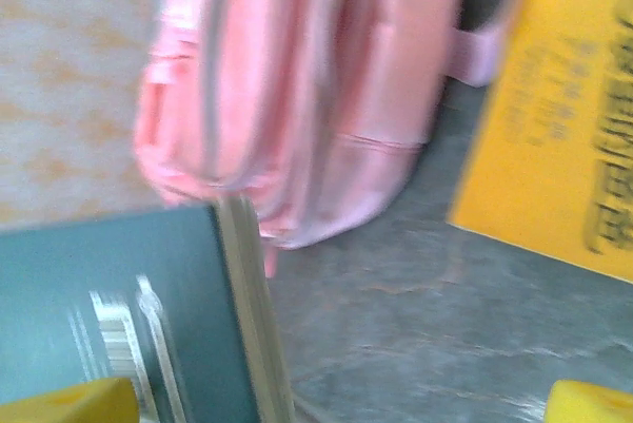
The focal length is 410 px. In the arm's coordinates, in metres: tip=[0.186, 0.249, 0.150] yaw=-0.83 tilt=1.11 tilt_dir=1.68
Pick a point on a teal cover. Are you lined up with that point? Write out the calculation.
Teal cover: pixel (126, 310)
Where the gripper would land if lowered vertically: (626, 350)
Error right in the picture ~ -0.022 m
Error up in the picture ~ 0.020 m
Picture right, in the arm's axes = (cos(yaw), sin(yaw)) = (cos(-0.83), sin(-0.83)) = (0.675, -0.738)
Picture up, in the arm's axes = (-sin(yaw), cos(yaw)) = (0.738, 0.675)
Move = error right * picture right + error up * picture up = -0.022 * (0.675, -0.738) + 0.020 * (0.738, 0.675) = (0.000, 0.030) m
Goal = tip + move = (0.186, 0.249) + (0.000, 0.030) = (0.186, 0.279) m
Distance to move = sqrt(0.000**2 + 0.030**2) = 0.030 m
Lined up (within 0.02 m)? 0.030 >= 0.02, so no
